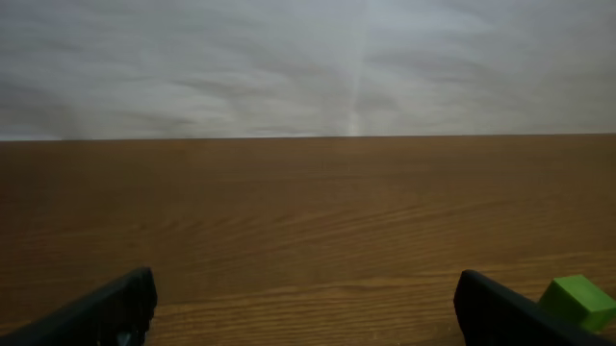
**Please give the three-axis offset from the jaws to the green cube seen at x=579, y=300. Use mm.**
right: 181; down: 94; forward: 89

